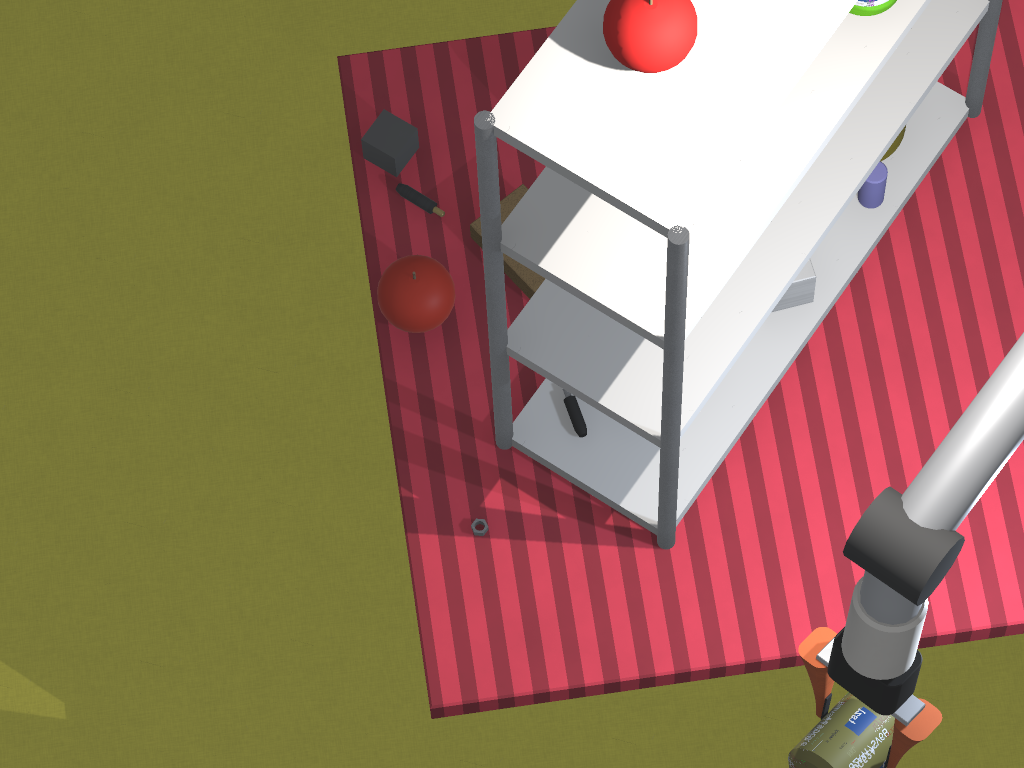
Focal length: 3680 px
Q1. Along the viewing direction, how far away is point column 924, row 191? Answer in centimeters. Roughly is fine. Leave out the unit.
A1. 326

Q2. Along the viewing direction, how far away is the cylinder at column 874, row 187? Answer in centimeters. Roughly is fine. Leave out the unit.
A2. 320

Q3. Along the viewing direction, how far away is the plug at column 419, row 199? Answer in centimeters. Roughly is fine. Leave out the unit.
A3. 326

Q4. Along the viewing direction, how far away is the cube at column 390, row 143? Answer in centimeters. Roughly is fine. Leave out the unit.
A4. 326

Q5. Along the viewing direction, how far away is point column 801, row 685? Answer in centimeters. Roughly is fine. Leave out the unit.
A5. 388

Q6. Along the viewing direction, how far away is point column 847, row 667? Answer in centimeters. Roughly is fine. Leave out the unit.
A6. 278

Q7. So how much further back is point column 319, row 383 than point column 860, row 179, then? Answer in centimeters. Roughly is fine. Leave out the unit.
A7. 99

